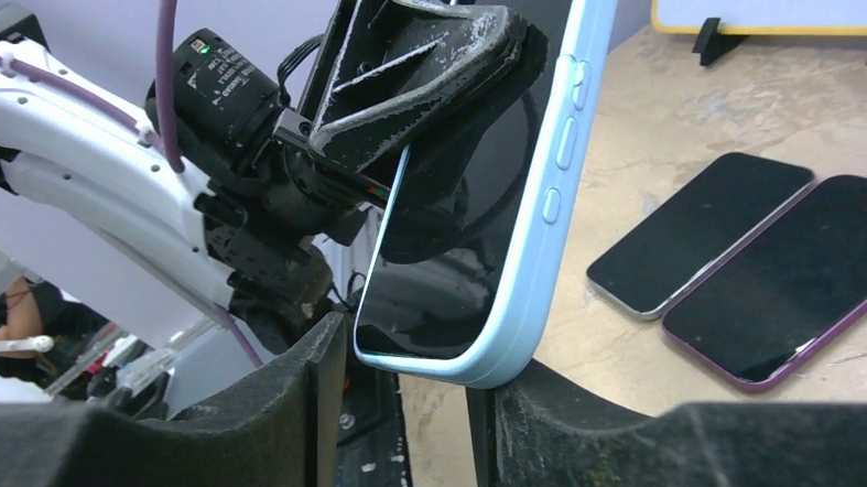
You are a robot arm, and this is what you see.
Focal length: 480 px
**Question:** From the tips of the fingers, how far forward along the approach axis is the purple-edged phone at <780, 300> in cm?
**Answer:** 7.0

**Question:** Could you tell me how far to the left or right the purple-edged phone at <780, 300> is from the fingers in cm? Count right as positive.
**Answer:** 20.8

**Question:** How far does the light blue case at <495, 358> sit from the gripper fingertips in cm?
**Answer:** 6.1

